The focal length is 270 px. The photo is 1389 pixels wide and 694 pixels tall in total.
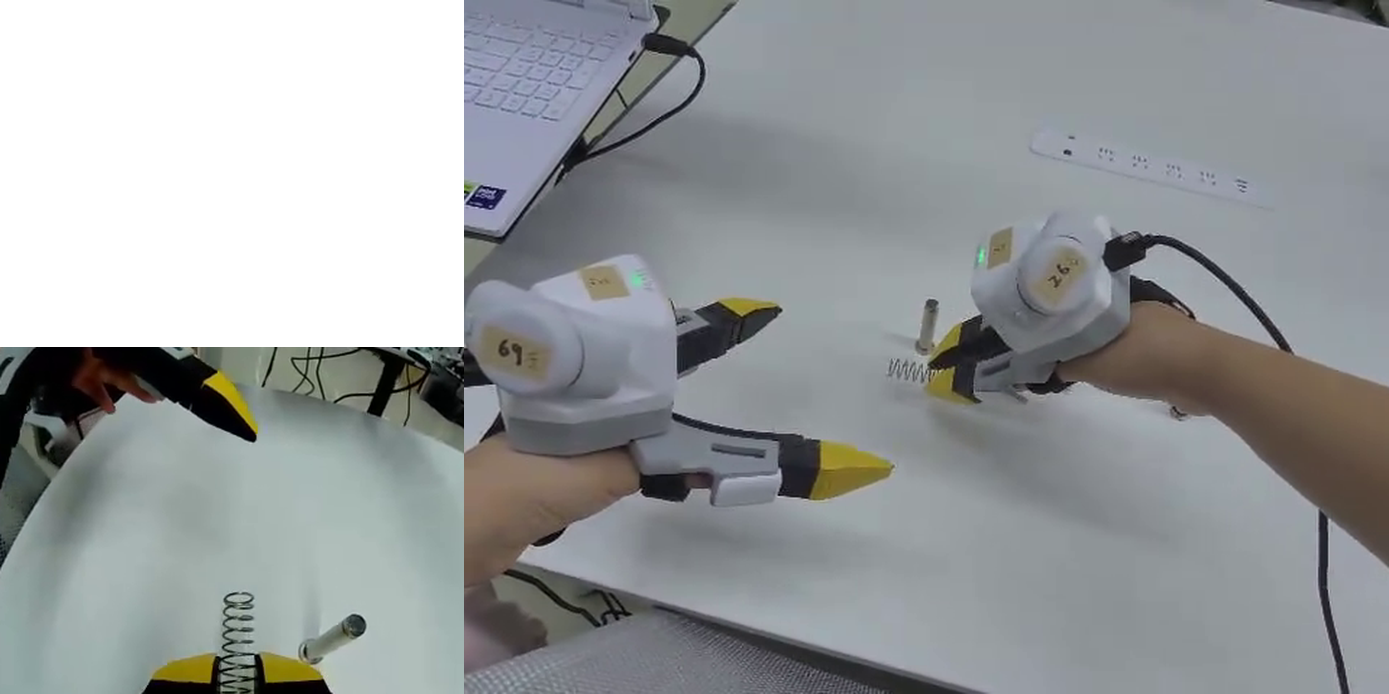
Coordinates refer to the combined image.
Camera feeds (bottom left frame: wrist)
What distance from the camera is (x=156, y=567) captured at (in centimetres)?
17.8

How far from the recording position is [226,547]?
0.195 m

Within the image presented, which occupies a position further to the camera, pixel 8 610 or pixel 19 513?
pixel 19 513

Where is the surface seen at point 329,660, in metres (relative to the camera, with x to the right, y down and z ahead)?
(0.064, 0.089, 0.146)

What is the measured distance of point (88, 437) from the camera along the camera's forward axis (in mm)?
274

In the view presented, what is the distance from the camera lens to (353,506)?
0.242m

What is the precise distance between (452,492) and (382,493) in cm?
16.9

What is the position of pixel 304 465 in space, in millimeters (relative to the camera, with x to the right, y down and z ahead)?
(77, -59, 273)

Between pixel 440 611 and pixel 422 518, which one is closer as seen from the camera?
pixel 440 611

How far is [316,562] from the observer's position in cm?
19.5

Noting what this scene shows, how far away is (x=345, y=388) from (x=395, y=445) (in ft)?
10.071

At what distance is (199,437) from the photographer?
0.286 metres

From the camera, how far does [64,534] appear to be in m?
0.185

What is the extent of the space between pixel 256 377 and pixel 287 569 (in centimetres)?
269.9

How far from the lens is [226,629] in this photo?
155 mm

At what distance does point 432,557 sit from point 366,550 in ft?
0.292

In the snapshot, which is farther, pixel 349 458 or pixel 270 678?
pixel 349 458
